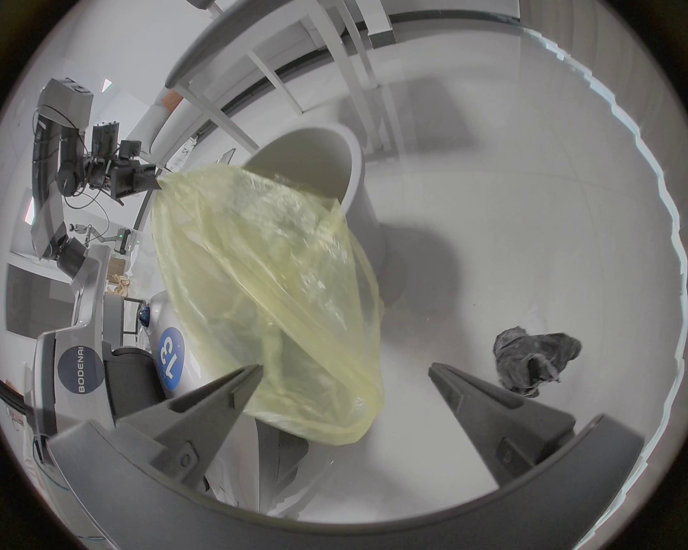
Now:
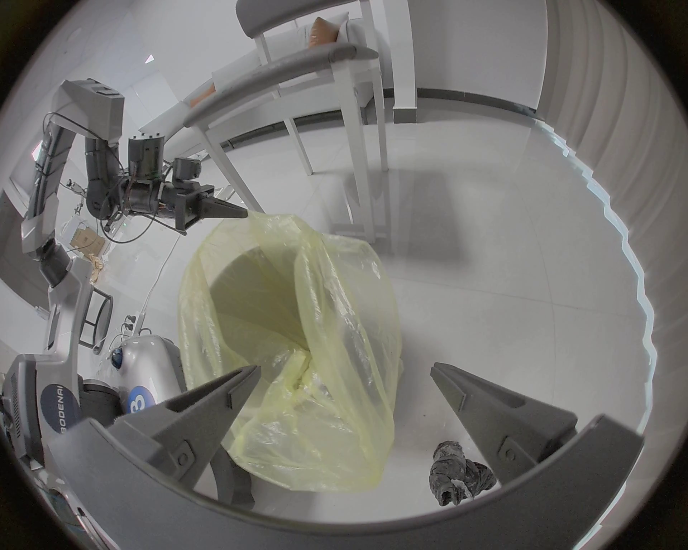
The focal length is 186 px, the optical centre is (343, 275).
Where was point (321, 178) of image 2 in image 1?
[312, 113]
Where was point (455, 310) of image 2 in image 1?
[480, 191]
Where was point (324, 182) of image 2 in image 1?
[316, 114]
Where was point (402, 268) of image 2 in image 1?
[415, 162]
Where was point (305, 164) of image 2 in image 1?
[295, 106]
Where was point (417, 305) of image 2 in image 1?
[439, 192]
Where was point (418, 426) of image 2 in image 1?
[469, 318]
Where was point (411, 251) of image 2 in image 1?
[421, 146]
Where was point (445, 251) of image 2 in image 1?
[456, 140]
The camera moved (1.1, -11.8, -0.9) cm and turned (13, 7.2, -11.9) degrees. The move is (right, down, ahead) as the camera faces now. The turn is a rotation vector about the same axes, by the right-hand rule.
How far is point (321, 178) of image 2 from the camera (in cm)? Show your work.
In image 1: (312, 113)
Lens distortion: too large to triangulate
Estimated depth ≈ 73.4 cm
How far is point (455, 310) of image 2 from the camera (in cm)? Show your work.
In image 1: (480, 191)
Lens distortion: too large to triangulate
Estimated depth ≈ 38.0 cm
